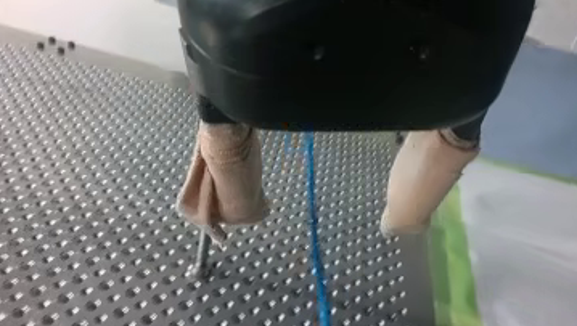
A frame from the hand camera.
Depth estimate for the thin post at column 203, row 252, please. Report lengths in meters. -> 0.385 m.
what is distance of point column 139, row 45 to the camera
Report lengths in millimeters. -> 1139 mm.
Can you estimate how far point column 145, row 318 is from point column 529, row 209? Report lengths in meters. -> 0.490 m.
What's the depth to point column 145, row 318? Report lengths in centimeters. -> 34.8 cm.
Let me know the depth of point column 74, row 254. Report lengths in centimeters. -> 38.6 cm.
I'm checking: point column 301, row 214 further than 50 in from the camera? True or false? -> False.
